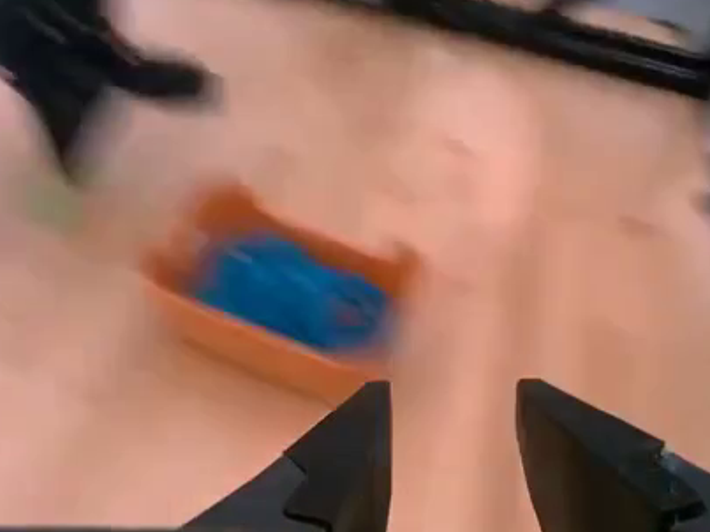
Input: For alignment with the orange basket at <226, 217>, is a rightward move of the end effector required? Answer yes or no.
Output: no
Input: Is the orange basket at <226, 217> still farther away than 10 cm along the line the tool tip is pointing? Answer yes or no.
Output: yes
